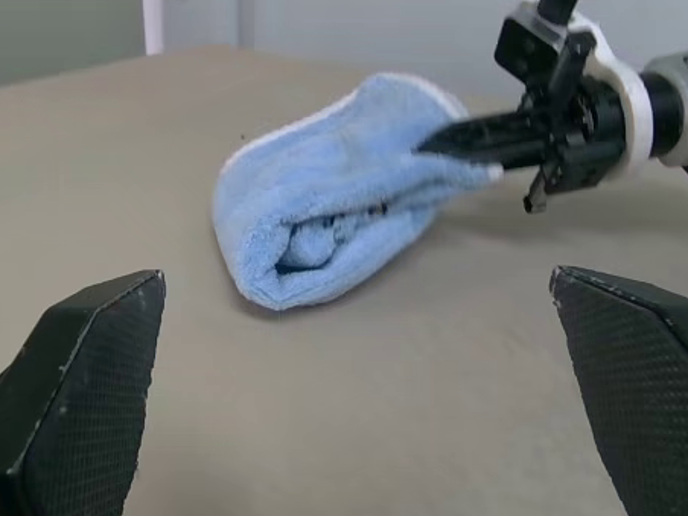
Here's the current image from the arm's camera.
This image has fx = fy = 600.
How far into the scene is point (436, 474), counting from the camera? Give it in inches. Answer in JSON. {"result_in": 8.6}
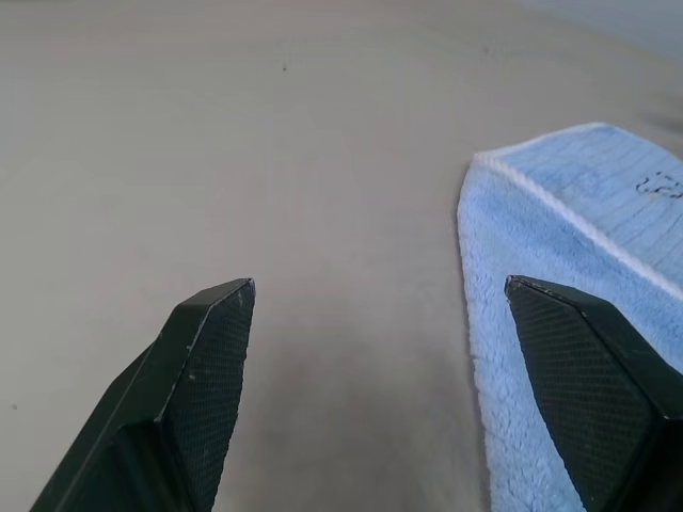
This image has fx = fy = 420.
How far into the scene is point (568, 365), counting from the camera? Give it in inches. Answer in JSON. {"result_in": 3.0}
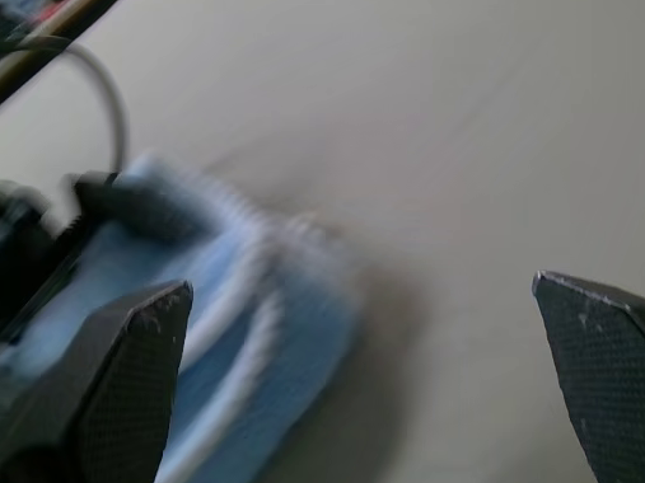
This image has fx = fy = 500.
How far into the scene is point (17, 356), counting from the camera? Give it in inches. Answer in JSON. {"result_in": 7.3}
